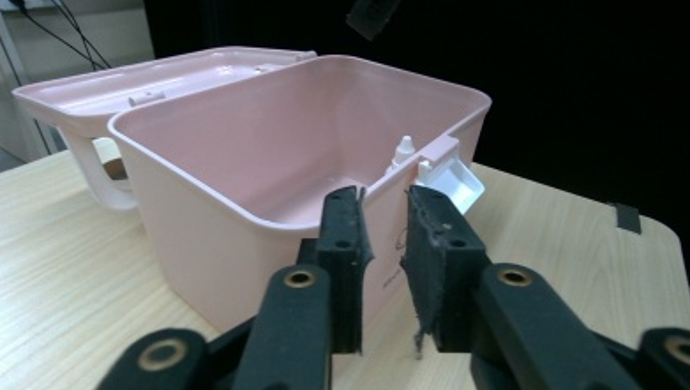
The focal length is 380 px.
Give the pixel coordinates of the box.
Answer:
(244,198)

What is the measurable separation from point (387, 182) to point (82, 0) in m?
1.578

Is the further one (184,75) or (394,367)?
(184,75)

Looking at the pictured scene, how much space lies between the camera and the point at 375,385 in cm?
23.0

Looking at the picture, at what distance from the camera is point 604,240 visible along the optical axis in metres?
0.353

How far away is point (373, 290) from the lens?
0.236 meters

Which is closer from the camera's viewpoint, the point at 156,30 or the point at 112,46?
the point at 156,30

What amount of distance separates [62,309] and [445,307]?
0.286 metres

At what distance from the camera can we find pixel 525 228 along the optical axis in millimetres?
361

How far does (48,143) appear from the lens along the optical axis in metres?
1.395

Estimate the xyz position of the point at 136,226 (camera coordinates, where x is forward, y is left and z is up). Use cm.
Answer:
(33.3, 17.9, -2.7)

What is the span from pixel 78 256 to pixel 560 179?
885mm

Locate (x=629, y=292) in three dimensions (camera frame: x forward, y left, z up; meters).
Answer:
(0.302, -0.229, -0.078)

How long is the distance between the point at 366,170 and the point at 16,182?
34.4 centimetres

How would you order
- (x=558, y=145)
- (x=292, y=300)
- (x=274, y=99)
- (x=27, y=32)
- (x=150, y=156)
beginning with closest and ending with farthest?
(x=292, y=300), (x=150, y=156), (x=274, y=99), (x=558, y=145), (x=27, y=32)

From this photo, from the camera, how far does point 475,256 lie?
0.073m

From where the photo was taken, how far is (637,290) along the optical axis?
30.5 centimetres

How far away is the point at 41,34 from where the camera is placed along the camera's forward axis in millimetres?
1248
